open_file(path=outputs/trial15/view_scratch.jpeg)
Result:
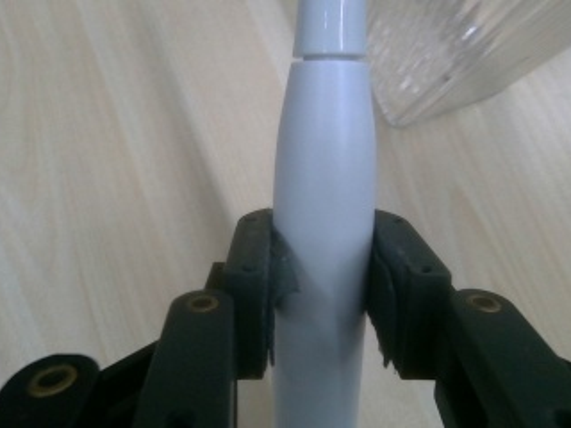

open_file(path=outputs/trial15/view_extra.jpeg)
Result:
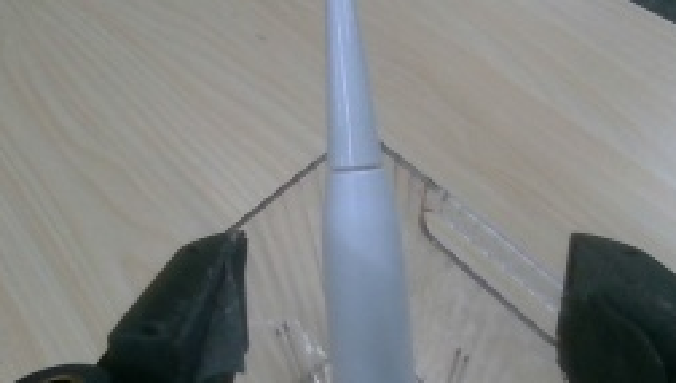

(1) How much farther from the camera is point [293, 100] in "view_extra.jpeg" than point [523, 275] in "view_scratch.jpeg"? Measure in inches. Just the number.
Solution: 6.1
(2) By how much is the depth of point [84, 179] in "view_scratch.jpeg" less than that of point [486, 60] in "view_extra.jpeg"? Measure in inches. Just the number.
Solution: 7.7
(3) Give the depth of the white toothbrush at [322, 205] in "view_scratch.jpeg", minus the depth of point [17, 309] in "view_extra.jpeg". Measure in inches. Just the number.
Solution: -7.5
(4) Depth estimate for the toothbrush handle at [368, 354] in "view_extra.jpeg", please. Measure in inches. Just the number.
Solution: 5.9
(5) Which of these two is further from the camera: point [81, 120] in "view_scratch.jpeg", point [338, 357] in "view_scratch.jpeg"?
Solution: point [81, 120] in "view_scratch.jpeg"
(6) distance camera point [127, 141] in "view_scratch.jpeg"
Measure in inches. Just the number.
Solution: 7.1
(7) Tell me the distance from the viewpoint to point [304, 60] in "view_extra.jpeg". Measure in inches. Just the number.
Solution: 14.9
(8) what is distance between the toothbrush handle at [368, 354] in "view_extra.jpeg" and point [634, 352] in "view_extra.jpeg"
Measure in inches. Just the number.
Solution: 3.3
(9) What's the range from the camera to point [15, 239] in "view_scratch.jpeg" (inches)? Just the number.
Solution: 6.5
